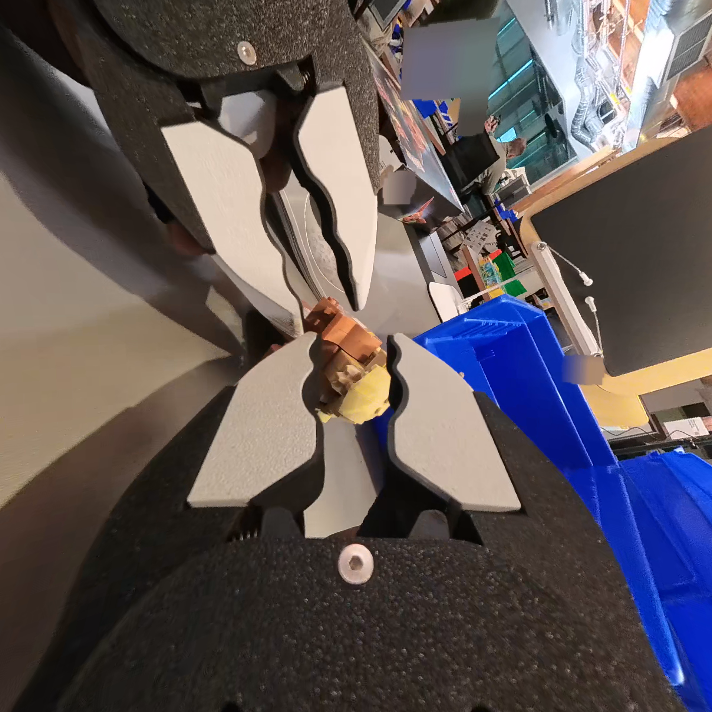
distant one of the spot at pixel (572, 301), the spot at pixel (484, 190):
The spot at pixel (484, 190).
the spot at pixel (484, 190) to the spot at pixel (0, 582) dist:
428.5 cm.
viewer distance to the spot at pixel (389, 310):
35.1 cm.
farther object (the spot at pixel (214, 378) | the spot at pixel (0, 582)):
The spot at pixel (214, 378).
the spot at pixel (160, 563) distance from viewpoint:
5.2 cm.
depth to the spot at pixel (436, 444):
7.6 cm.
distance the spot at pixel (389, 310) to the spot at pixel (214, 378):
23.1 cm.
